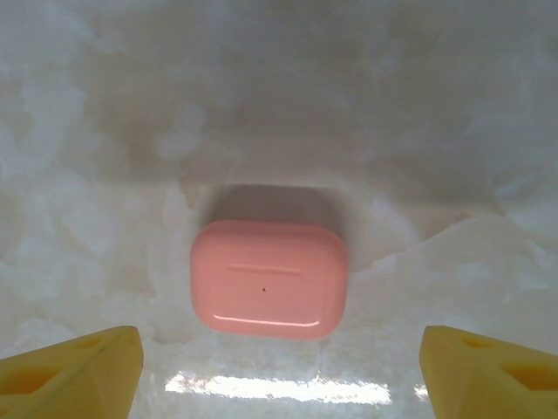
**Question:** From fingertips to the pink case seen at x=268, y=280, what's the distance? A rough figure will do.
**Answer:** 3 cm.

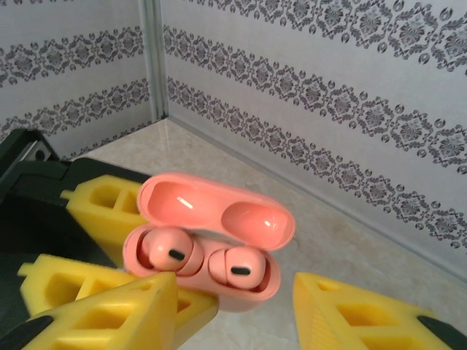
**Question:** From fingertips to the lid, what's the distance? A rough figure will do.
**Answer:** 3 cm.

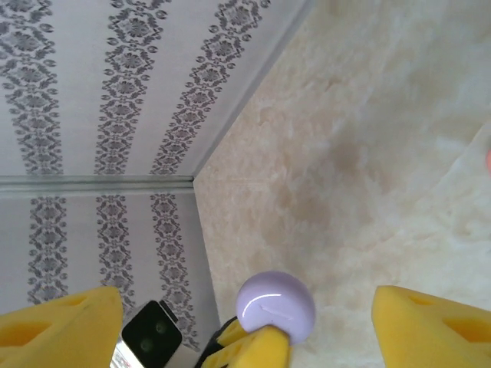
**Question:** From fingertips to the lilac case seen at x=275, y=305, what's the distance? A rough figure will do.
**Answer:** 9 cm.

